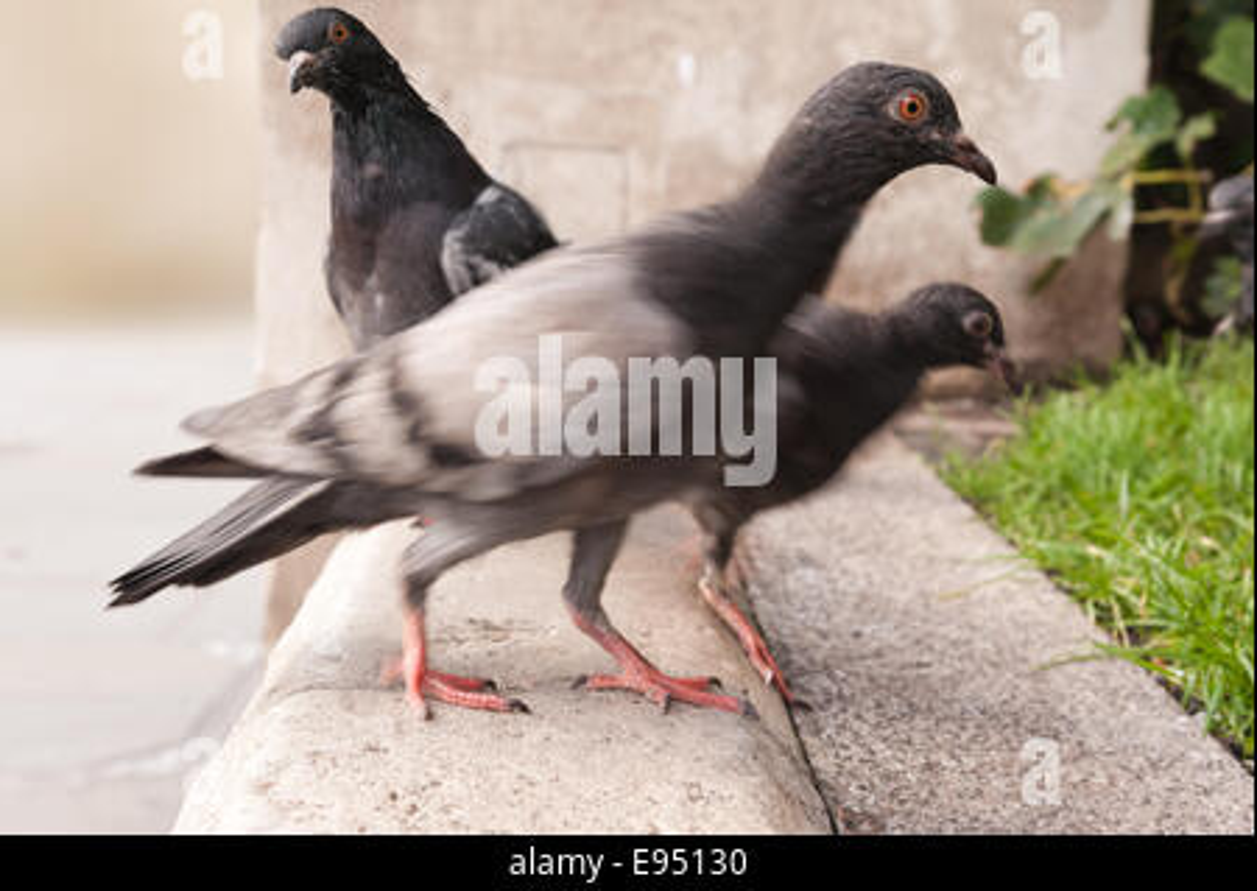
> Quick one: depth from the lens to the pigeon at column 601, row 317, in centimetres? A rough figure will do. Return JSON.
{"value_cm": 65}
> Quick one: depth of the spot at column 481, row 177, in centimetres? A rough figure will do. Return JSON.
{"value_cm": 74}
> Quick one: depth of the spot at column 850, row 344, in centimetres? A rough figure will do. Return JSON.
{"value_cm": 68}
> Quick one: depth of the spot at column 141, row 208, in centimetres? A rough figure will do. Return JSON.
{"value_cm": 66}
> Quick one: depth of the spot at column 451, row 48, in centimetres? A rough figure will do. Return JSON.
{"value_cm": 73}
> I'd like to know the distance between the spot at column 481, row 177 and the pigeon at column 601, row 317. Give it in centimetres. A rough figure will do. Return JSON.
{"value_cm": 12}
